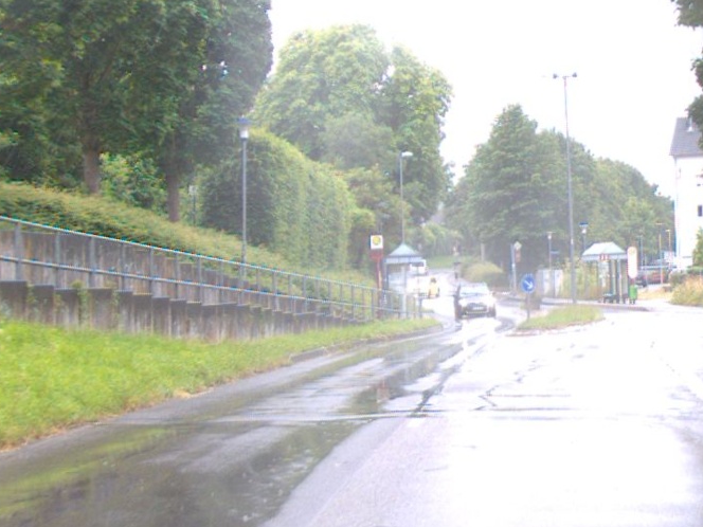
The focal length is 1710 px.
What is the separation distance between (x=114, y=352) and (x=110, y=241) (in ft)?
35.6

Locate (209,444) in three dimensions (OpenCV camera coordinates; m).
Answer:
(-1.29, 1.58, 15.87)

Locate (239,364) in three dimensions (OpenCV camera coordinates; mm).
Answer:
(-1783, 1559, 28125)

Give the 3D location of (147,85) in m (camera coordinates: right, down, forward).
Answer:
(-4.42, -3.74, 38.40)

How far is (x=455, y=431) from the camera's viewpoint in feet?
54.4

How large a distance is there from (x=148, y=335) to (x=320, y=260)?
3885cm

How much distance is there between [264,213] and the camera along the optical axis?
54720 millimetres

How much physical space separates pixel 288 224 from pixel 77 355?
3433 cm

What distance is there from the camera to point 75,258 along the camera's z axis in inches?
1270

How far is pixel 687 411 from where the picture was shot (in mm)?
19084

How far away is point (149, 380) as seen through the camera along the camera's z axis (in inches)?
890

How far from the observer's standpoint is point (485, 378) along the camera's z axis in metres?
24.3

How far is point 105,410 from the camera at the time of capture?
63.5 ft

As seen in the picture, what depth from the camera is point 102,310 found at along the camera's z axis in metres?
27.2

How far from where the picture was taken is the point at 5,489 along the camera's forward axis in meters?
15.9

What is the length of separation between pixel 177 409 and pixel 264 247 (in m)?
28.1
